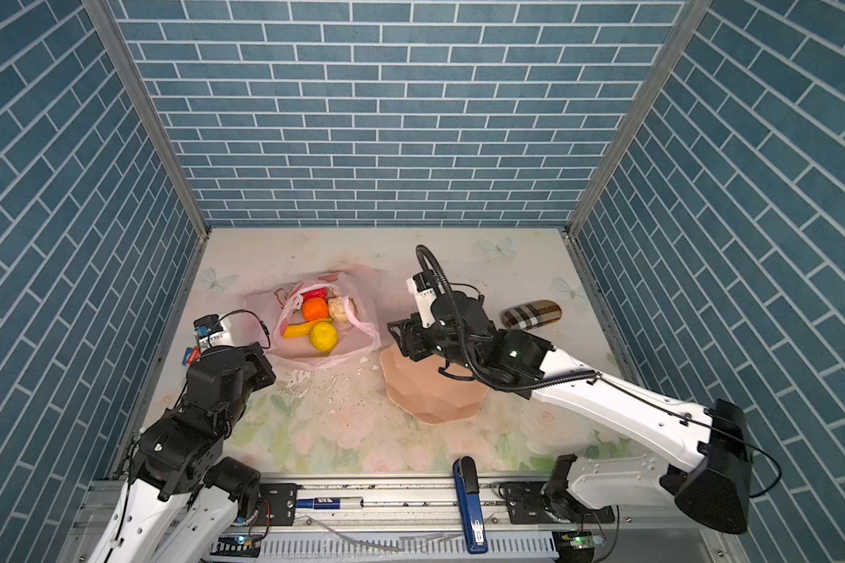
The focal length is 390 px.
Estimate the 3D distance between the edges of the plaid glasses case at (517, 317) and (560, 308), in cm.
12.9
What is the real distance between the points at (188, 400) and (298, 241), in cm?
75.3
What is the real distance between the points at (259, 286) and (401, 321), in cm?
55.4
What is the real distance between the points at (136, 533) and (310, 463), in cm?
41.3
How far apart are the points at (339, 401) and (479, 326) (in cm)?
46.7
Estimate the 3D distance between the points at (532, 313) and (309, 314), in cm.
57.2
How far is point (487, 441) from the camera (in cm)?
83.3
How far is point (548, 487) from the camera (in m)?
0.677
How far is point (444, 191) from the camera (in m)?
1.167
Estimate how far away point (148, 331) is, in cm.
97.9
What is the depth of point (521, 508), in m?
0.747
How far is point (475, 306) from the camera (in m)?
0.542
